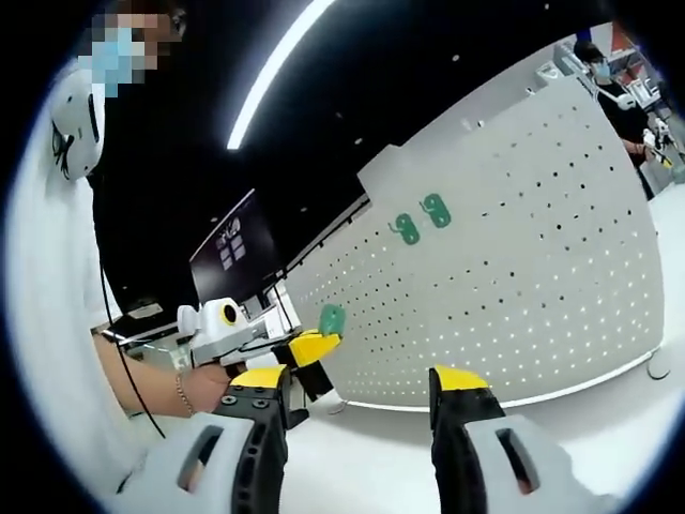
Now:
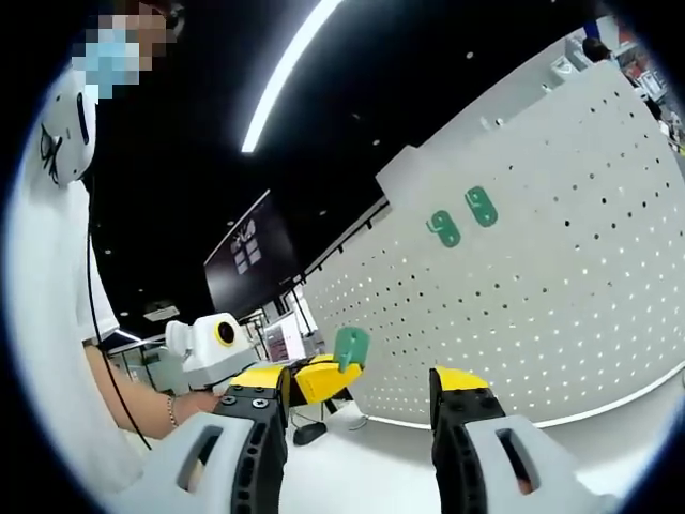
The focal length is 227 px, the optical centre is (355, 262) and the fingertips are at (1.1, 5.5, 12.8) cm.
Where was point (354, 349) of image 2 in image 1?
[334, 322]
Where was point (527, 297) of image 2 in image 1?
[494, 281]
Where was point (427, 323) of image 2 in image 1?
[396, 310]
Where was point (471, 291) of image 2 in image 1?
[442, 277]
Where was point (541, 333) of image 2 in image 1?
[510, 314]
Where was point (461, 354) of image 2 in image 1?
[429, 337]
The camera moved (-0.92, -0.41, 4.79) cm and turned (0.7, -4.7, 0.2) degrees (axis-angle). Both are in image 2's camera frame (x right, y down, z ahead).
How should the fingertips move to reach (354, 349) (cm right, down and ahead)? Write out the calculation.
Same point in image 1: (334, 322)
Lens distortion: too large to triangulate
Depth: about 16.9 cm
Right of the camera: about -0.1 cm
Down from the camera: about 6.8 cm
Offset = (right, down, depth) - fingertips = (-0.1, 6.8, 16.9) - (1.1, 5.5, 12.8) = (-1.2, 1.3, 4.1) cm
If I closed now, would that point be between the fingertips? no
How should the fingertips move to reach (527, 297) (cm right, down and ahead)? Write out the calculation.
Same point in image 1: (494, 281)
Lens distortion: too large to triangulate
Depth: about 19.1 cm
Right of the camera: about 18.4 cm
Down from the camera: about 3.7 cm
Offset = (right, down, depth) - fingertips = (18.4, 3.7, 19.1) - (1.1, 5.5, 12.8) = (17.3, -1.8, 6.3) cm
If I closed now, would that point be between the fingertips? no
